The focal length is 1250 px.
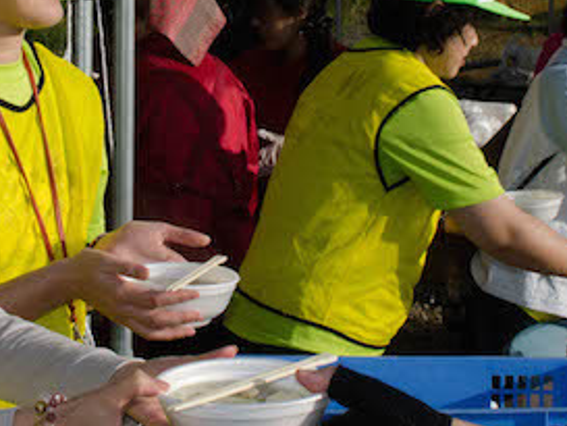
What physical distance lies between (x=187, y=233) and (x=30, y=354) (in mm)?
452

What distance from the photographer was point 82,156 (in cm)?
255

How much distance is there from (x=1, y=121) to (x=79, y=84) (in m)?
0.32

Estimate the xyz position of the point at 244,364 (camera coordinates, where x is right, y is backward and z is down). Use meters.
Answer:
(-0.06, -1.98, 0.24)

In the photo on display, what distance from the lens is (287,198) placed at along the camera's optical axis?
346 cm

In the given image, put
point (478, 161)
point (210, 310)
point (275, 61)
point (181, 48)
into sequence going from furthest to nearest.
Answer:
1. point (275, 61)
2. point (181, 48)
3. point (478, 161)
4. point (210, 310)

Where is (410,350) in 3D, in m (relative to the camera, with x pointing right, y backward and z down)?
(0.71, -7.11, 0.77)

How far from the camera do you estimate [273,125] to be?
18.5ft

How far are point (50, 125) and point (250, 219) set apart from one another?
221 centimetres

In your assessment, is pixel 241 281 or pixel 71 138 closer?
pixel 71 138

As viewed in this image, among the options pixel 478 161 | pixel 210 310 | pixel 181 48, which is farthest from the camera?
pixel 181 48

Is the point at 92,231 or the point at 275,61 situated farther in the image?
the point at 275,61

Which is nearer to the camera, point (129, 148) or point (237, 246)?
point (129, 148)

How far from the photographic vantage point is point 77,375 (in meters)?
2.14

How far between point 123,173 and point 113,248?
34.2 inches

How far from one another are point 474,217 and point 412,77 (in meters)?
0.40

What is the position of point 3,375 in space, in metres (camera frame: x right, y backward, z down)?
(-0.49, -2.17, 0.28)

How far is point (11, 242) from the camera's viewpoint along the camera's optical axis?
238 cm

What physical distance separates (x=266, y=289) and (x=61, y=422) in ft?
5.35

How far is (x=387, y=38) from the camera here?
3528 mm

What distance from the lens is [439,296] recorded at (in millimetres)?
7693

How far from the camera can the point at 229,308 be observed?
3573 mm

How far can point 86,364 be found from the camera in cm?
215
